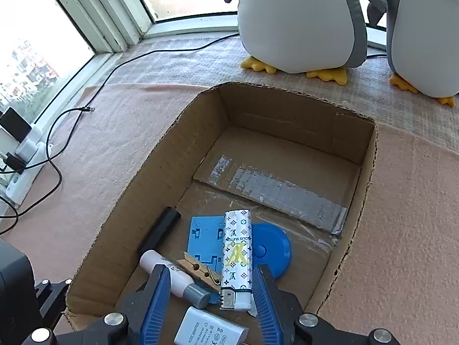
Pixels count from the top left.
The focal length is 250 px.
Q1. What is the distance between the camera and the patterned lighter at 237,257? A rough figure will do. Don't use digits.
A1. One hundred eighty-five millimetres

Q2. How wide is the patterned lighter at 237,257, so I know how far to open the claw? A rough figure will do. Don't use digits.
A2. Twenty-three millimetres

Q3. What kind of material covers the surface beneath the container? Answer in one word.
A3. Fabric

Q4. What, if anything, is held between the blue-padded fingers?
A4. The patterned white object with a yellow design appears between the fingers, but it isn't clear whether they are gripping it.

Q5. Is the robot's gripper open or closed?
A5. It is open.

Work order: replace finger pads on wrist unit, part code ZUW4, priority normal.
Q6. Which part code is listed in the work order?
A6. The part code listed is ZUW4.

